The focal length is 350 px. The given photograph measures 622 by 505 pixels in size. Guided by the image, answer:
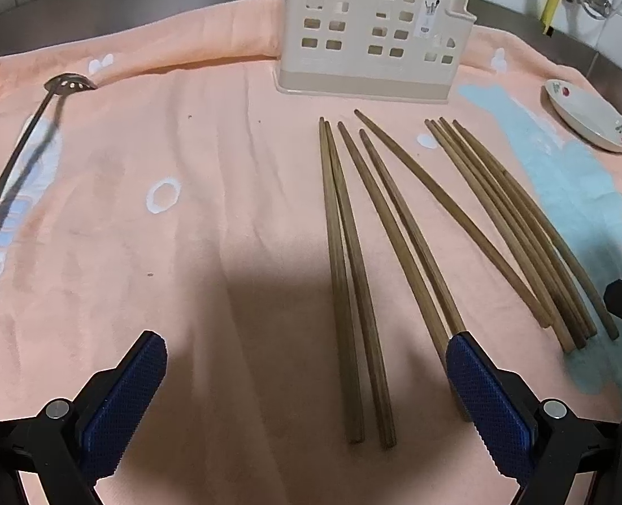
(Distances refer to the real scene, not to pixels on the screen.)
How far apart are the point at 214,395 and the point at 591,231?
32.3 cm

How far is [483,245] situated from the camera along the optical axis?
0.686 ft

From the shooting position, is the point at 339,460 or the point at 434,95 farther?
the point at 434,95

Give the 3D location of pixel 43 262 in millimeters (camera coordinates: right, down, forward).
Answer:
(-158, 8, 161)

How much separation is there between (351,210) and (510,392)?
0.157 metres

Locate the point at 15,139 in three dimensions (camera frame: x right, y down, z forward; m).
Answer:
(-0.258, -0.095, 0.209)

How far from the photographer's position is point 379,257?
0.648ft

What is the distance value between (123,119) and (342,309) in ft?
0.781

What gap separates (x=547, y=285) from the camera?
19.8cm

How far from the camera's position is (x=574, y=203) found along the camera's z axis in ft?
0.865

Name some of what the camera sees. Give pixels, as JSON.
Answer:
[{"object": "slotted steel spoon", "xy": [0, 186]}]

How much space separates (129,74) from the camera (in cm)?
29.3

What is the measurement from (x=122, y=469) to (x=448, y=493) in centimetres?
14.2

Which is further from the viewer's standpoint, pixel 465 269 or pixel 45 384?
pixel 465 269

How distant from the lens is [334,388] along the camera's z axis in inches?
5.86

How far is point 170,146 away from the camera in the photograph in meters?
0.236

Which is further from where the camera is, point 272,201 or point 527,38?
point 527,38

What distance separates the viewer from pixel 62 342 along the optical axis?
13.8 centimetres
